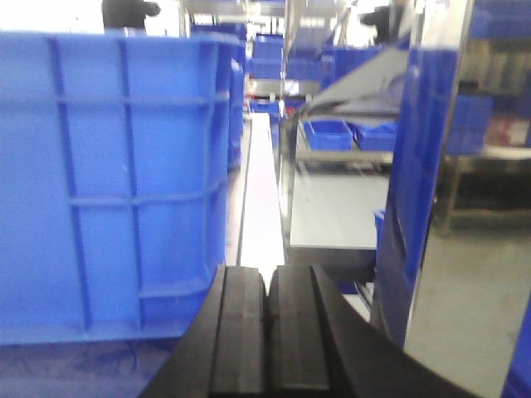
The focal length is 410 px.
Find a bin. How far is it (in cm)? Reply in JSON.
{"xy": [117, 183], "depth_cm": 20.3}
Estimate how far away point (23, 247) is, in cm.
20.6
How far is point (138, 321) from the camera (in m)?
0.222
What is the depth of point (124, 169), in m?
0.202
